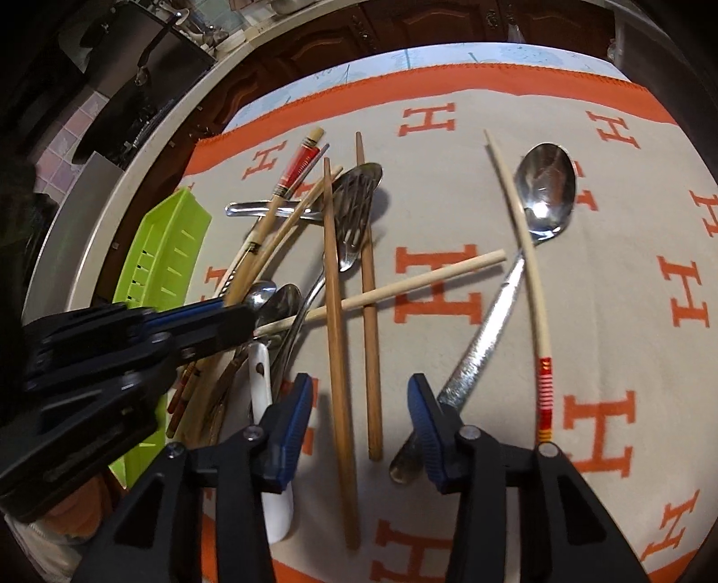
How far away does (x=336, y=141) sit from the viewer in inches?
8.39

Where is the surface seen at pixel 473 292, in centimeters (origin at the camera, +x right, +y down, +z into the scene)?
(5.7, -0.9, 13.0)

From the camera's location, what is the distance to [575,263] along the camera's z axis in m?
0.112

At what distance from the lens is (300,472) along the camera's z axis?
5.26 inches

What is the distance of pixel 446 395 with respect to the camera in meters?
0.119

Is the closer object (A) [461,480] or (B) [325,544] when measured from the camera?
(A) [461,480]

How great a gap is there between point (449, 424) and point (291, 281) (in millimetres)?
134

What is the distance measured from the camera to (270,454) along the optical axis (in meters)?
0.072

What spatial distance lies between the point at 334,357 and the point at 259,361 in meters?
0.039

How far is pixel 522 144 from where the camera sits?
0.144 metres

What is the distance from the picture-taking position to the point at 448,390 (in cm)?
11.9

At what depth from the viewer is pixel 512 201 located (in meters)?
0.128

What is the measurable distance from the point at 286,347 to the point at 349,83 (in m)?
0.316

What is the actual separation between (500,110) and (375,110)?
0.382 feet

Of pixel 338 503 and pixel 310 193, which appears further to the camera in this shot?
pixel 310 193

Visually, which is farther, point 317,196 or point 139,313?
point 317,196

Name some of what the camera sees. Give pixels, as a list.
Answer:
- tiled wall (67, 148)

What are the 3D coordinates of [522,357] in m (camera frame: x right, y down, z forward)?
(0.076, 0.023, 0.112)
